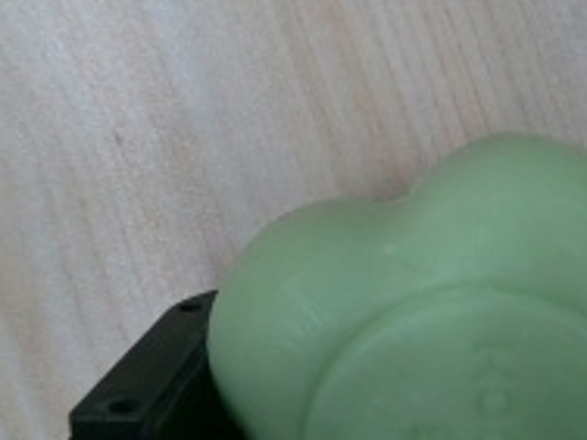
The scene depth at the spot at [192, 432] is 73 mm.
The spot at [382, 422] and the spot at [320, 291] sit about 13 mm from each other.
The spot at [513, 413] is at a depth of 57 mm.
The range from the camera to the spot at [457, 298] is 58 mm.
The spot at [217, 39] and the spot at [457, 298] are 68 mm apart.
The spot at [469, 207] has a depth from the camera of 62 mm.
The estimated depth of the spot at [382, 422] from the camera is 60 mm.
The camera sees the spot at [320, 291] at a depth of 64 mm.
